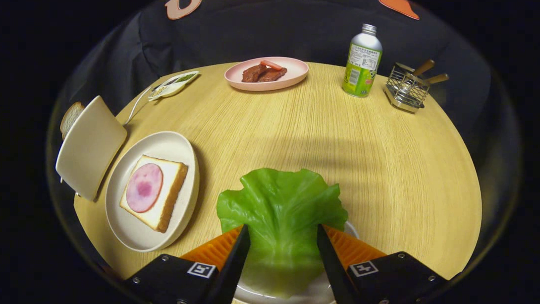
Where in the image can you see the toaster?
(89, 146)

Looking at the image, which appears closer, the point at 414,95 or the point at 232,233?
the point at 232,233

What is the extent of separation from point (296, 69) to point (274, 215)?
0.384 meters

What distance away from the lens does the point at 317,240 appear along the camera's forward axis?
0.386 ft

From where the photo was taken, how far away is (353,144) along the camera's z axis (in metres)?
0.207

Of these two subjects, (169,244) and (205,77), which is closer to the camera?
(169,244)

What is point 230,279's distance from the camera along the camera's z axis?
0.214ft

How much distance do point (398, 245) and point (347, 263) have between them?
0.118m

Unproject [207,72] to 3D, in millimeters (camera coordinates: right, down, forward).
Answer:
(-220, -316, 470)

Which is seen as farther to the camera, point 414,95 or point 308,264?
point 414,95

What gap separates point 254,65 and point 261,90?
18.7cm

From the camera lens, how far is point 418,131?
0.676 feet

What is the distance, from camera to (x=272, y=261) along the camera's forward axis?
0.350 ft

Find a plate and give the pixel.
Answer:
(133, 231)

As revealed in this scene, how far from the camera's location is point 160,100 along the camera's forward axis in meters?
0.392

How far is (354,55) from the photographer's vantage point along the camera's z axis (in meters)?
0.201

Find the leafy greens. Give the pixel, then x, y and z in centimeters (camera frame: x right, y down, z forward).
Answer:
[282, 212], at (1.0, 5.9, 13.1)

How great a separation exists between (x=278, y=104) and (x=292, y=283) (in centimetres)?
29.6

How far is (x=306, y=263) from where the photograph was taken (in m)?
0.102

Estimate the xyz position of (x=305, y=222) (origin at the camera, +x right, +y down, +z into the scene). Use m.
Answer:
(0.031, 0.070, 0.127)
